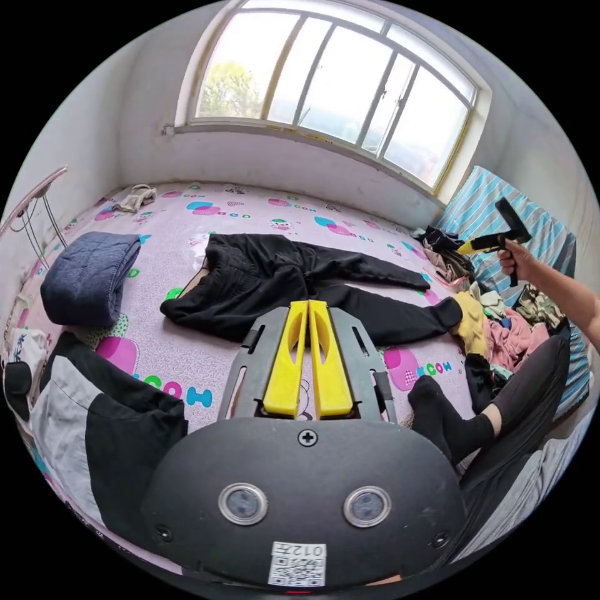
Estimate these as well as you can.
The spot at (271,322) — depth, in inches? 4.0 in
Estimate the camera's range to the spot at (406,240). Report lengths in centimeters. 126.7 cm
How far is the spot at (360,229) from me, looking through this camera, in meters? 1.063 m
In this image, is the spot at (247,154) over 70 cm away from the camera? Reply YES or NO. YES
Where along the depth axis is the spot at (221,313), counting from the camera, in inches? 15.0 in
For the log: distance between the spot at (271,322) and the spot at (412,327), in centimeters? 55.9 cm
